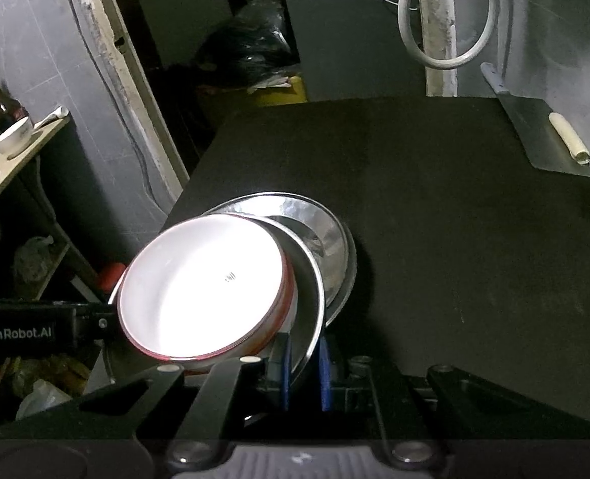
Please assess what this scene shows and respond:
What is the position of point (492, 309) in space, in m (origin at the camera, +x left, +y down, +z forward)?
(-0.149, 0.052, 0.251)

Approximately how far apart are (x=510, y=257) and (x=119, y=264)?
125.1 centimetres

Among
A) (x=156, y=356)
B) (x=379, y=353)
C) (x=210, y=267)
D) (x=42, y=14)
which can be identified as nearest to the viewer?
(x=156, y=356)

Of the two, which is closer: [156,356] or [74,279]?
[156,356]

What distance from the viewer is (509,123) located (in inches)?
16.34

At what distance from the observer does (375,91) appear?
1144 mm

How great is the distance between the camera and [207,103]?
5.878ft

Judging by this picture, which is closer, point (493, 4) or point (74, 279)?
point (493, 4)

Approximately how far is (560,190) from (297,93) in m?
1.511

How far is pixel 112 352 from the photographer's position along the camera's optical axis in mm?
172

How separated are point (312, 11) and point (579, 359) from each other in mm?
1108

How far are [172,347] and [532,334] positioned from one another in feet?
0.786

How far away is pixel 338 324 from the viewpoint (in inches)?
10.86

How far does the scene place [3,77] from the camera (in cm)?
80.1

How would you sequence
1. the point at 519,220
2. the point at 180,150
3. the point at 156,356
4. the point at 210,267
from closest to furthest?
1. the point at 156,356
2. the point at 210,267
3. the point at 519,220
4. the point at 180,150

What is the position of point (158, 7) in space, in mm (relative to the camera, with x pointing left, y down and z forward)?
(652, -1106, 1458)

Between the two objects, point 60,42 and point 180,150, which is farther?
point 180,150

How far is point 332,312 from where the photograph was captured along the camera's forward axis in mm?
246

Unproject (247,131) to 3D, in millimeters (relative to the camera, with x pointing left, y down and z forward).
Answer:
(68, -155, 520)

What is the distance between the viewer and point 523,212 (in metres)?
0.310

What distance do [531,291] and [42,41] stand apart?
1136mm

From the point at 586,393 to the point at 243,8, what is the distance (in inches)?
77.27

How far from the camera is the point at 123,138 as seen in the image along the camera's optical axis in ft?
3.102
